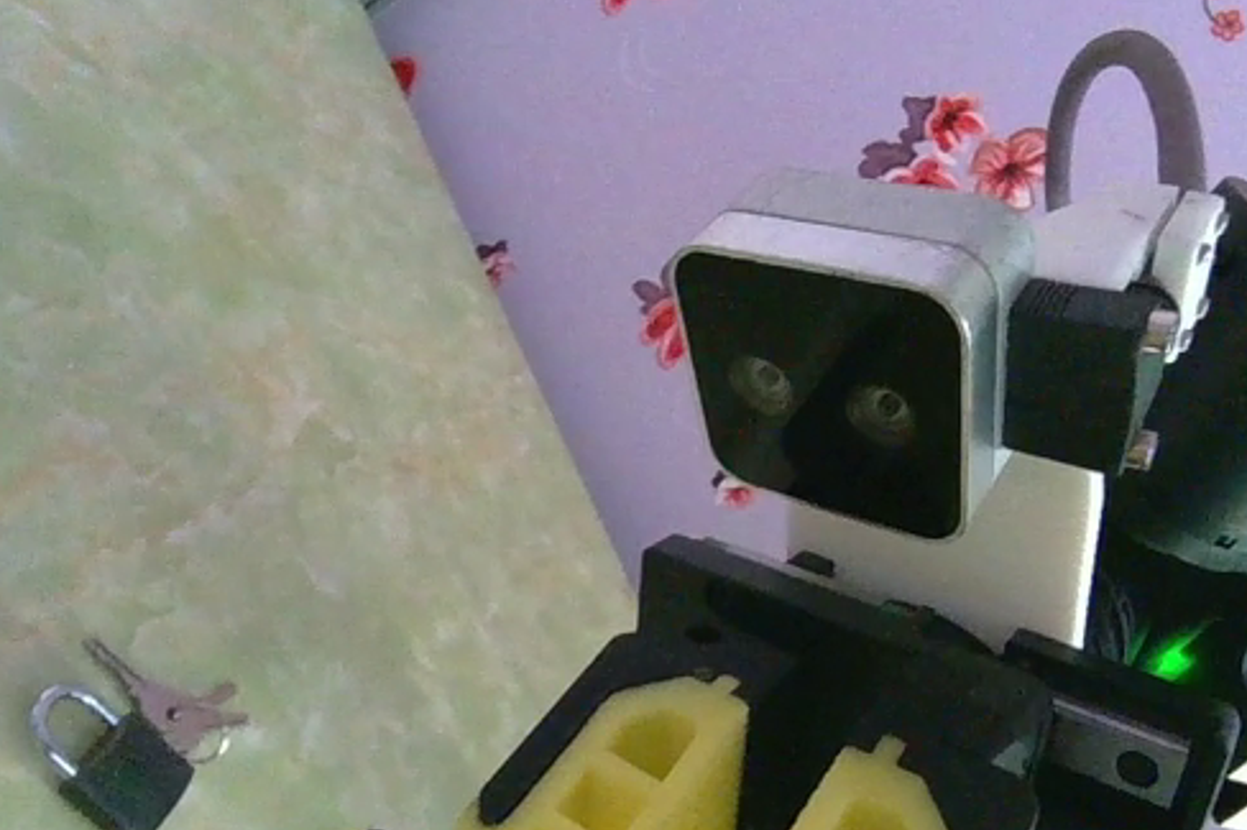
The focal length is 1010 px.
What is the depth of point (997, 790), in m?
0.126
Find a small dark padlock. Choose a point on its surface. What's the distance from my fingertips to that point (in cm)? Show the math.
Where the fingertips would meet: at (729, 824), depth ≈ 9.5 cm
Small dark padlock: at (131, 777), depth ≈ 30.0 cm
Forward = object depth − fingertip depth = 30.0 − 9.5 = 20.5 cm
Right of the fingertips ≈ -17.8 cm
Down from the fingertips ≈ 5.1 cm
Total distance = √(forward² + right² + down²) = √(20.5² + (-17.8)² + 5.1²) = 27.6 cm
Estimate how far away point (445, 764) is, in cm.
45.7
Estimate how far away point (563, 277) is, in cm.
80.0
